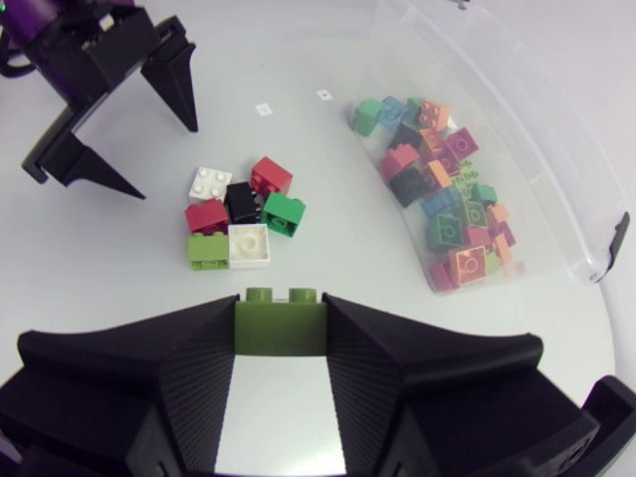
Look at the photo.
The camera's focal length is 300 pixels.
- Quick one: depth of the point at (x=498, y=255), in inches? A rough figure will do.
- 8 in
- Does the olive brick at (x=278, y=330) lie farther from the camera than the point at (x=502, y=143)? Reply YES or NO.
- NO
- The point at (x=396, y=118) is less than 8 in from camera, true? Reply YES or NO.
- NO
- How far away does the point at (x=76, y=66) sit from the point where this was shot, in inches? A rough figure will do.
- 4 in
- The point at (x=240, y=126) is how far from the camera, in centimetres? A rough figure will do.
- 30 cm
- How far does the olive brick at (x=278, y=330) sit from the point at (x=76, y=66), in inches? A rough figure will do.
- 7 in
